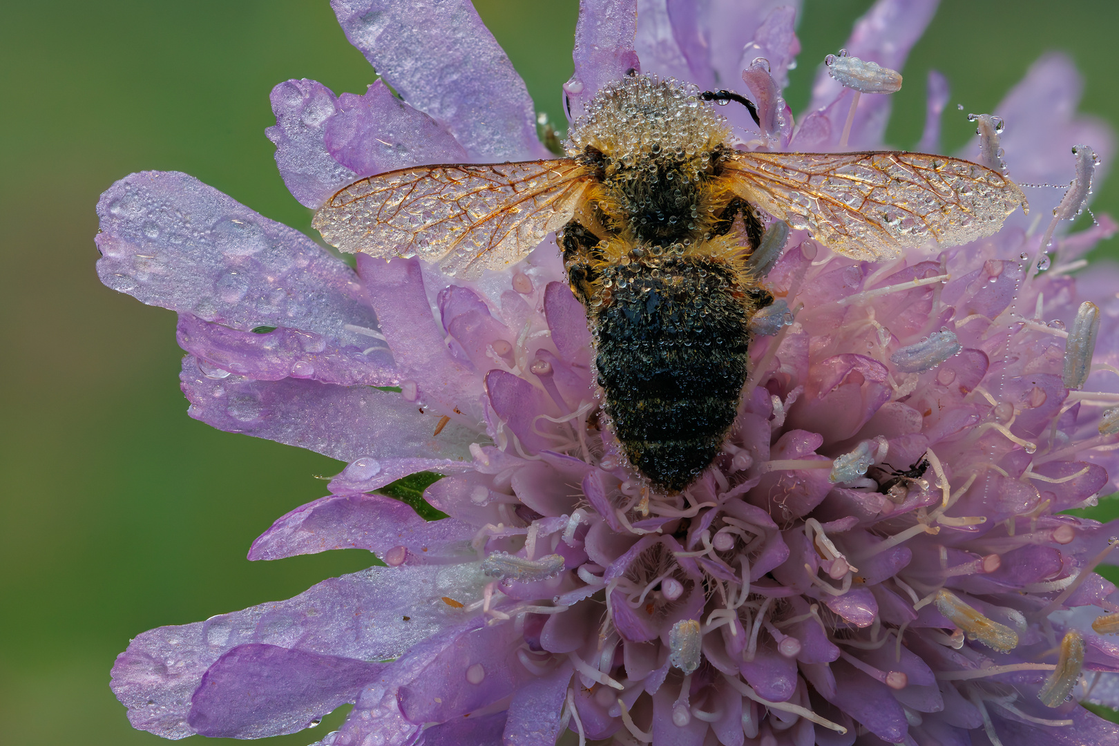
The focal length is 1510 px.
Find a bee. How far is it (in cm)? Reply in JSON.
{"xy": [666, 243], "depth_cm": 3.9}
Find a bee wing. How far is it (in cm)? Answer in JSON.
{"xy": [876, 198], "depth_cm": 3.9}
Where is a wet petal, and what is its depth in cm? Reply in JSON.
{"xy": [321, 417], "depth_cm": 4.3}
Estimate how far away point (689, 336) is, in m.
0.037
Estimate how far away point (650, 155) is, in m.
0.039
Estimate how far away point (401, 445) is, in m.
0.044
